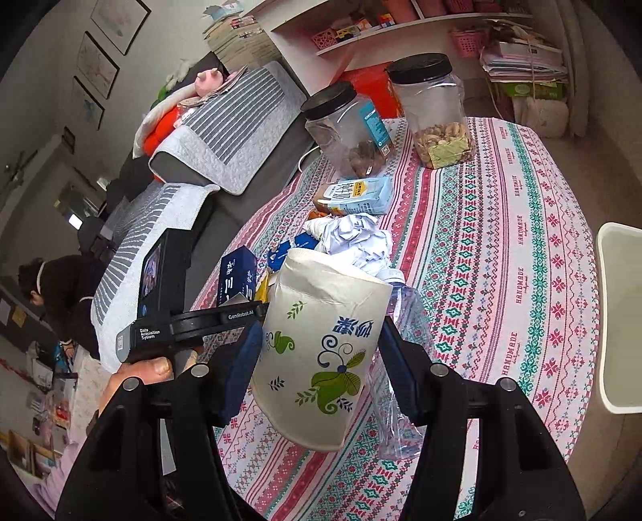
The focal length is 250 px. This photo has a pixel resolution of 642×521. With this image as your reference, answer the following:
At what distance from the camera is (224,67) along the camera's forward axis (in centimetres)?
83.2

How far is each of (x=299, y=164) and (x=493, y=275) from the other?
1015mm

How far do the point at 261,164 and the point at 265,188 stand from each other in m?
0.098

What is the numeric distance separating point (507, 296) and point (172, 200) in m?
0.790

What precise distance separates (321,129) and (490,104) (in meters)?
0.966

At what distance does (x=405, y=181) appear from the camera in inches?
13.94

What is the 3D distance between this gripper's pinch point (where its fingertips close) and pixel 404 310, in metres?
0.111

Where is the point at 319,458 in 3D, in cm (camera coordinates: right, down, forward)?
(-0.3, 20.5, 19.6)

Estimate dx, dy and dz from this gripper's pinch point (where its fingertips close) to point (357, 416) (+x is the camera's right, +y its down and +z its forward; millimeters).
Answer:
(35, 119, 80)

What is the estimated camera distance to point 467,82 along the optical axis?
2.542 feet

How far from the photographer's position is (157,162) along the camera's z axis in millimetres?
638

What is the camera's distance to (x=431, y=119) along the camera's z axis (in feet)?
0.915

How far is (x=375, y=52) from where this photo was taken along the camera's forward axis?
0.822 meters

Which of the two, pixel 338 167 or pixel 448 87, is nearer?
pixel 448 87

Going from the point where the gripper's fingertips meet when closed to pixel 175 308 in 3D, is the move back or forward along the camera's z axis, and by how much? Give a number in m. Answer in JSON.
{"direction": "forward", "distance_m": 0.038}

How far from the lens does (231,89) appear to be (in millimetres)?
711

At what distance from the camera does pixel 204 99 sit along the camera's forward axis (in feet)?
2.206

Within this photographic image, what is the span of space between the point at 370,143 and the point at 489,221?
0.221m

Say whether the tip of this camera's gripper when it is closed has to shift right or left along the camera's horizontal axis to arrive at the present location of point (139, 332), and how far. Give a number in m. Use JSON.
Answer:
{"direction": "left", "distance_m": 0.128}

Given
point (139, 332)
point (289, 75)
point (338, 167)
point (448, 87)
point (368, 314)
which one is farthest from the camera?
point (289, 75)

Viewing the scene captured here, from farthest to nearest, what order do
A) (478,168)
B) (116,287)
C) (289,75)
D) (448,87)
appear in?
(289,75) → (116,287) → (478,168) → (448,87)

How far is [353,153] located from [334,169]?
109 mm

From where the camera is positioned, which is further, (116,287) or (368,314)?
(116,287)

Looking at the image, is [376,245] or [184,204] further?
[184,204]

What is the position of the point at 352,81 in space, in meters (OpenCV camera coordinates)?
(0.123, -0.717, 0.791)

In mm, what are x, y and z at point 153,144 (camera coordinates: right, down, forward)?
(-714, -495, 777)

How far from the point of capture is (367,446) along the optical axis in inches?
7.27
